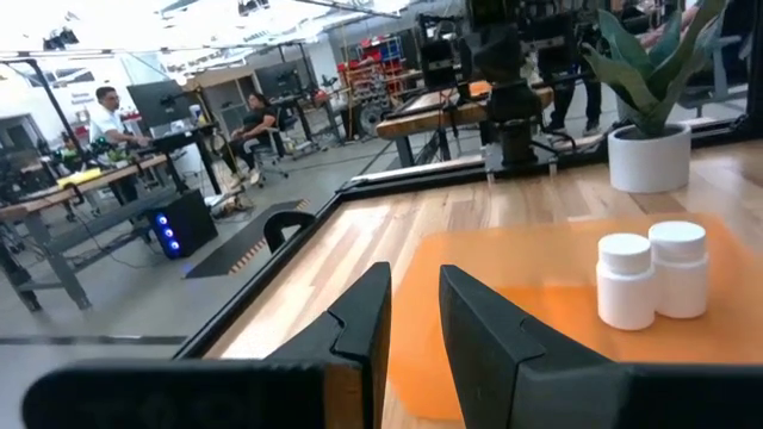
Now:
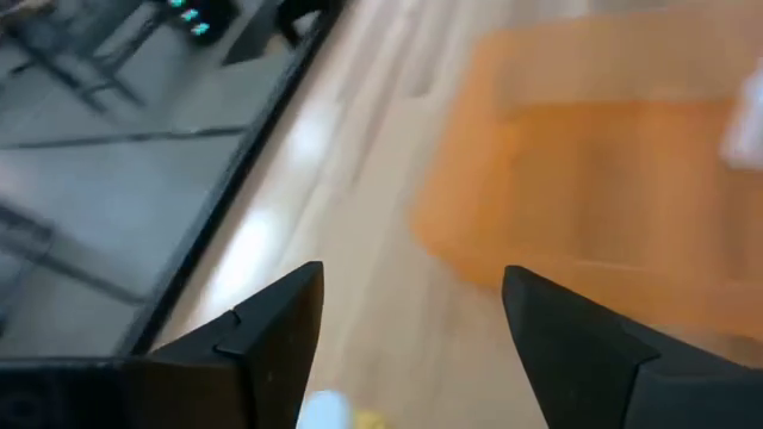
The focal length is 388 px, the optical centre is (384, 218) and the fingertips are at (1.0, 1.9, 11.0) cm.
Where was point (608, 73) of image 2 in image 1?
[515, 265]
